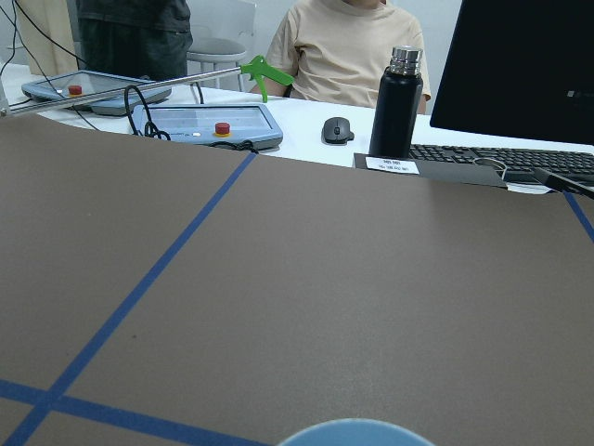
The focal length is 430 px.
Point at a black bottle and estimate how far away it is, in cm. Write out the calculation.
Position in the image: (401, 85)
Edges: (378, 98), (417, 106)
Size in pixels = sqrt((417 - 378)^2 + (106 - 98)^2) = 40 px
Real size ≈ 6.6 cm
Distance from the camera = focal length * real size / size in pixels = 430 * 6.6 / 40 = 71.0 cm
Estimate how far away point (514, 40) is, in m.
0.573
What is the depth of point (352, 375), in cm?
27.6
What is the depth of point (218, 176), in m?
0.520
